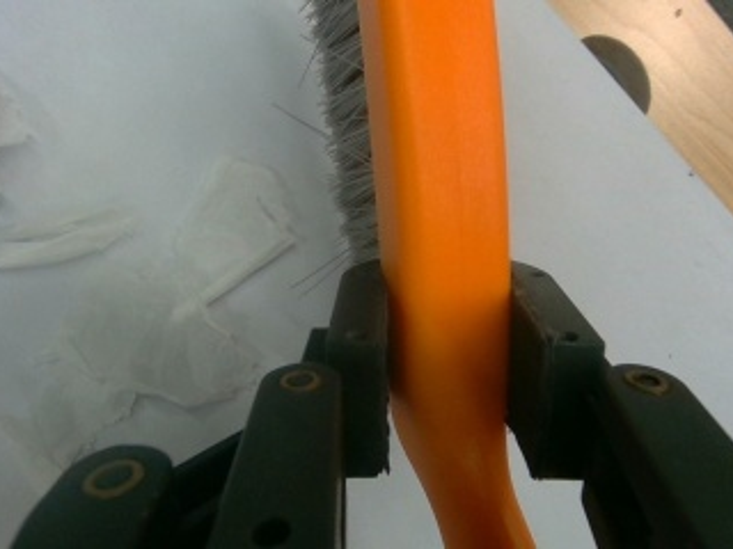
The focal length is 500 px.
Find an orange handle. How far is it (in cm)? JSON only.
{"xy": [440, 229], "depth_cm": 8.6}
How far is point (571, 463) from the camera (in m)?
0.078
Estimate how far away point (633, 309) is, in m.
0.205
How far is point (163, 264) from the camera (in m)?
0.159
